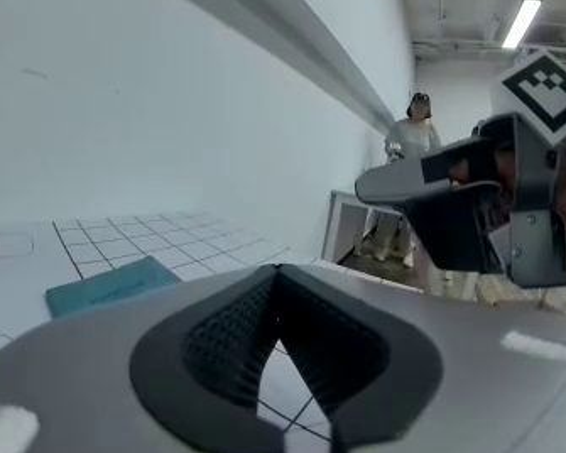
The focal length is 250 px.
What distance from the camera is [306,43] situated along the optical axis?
900 mm

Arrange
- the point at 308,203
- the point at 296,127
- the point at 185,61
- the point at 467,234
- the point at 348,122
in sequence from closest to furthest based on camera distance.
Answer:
1. the point at 467,234
2. the point at 185,61
3. the point at 296,127
4. the point at 308,203
5. the point at 348,122

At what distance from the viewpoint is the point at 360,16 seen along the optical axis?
39.27 inches

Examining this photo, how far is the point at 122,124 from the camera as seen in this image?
468 millimetres

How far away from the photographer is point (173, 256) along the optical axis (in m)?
0.450

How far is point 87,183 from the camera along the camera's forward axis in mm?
456

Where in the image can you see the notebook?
[110, 288]

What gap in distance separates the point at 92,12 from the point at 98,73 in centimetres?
12.5

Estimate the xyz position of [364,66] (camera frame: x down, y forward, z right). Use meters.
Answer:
(-0.861, 1.186, 0.465)

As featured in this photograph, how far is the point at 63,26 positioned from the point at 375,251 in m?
3.286

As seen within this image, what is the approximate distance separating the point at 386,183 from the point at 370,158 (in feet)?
7.799

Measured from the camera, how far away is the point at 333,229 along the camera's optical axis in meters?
1.724

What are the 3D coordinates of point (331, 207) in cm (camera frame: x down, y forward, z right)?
(-12.2, 169.8, 32.5)

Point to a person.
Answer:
(416,127)

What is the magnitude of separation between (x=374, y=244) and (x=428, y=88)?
3.019 meters

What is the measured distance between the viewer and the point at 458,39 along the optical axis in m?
2.820

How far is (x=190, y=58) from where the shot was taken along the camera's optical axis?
1.723ft

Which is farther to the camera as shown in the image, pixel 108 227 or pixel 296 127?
pixel 296 127

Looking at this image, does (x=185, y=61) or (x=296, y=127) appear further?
(x=296, y=127)
